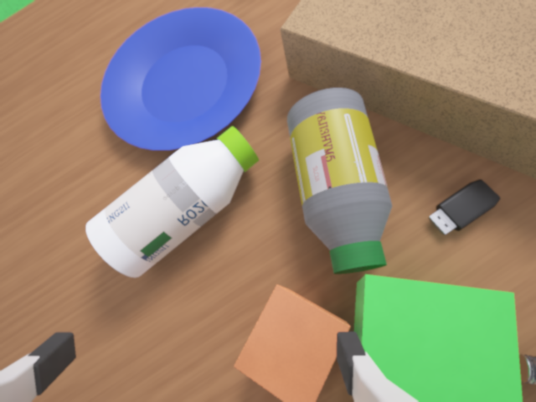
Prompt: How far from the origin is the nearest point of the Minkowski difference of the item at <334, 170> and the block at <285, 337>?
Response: ~2.1 centimetres

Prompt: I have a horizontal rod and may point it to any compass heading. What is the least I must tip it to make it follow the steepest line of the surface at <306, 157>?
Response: ~43°

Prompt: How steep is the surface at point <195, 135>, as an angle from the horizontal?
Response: ~17°

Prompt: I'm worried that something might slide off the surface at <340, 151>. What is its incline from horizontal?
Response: ~3°

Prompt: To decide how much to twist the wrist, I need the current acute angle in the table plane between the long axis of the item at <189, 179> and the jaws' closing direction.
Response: ~38°

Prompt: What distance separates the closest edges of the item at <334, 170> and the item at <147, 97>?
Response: ~4.3 centimetres

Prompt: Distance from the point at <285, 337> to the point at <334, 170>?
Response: ~9.0 centimetres

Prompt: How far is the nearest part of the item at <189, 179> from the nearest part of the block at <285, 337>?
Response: ~6.8 centimetres

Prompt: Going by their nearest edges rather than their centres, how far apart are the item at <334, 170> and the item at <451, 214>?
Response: ~2.9 centimetres

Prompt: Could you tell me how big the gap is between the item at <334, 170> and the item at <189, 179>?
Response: ~2.4 centimetres

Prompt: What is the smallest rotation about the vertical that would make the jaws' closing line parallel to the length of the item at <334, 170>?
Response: ~82°

